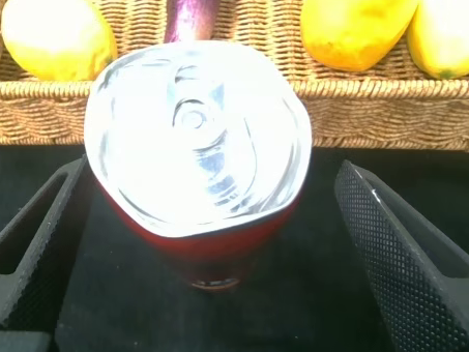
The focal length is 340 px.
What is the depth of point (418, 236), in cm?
9.1
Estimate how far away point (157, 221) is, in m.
0.08
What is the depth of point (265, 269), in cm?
20.9
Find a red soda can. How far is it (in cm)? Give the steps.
Location: (197, 183)
Opposite edges: (88, 157), (307, 114)
Size in the image = sqrt((307 - 88)**2 + (157 - 114)**2) = 223 px
Actual size ~ 5.5 cm
Depth = focal length * actual size / size in the image = 340 * 5.5 / 223 = 8.4 cm
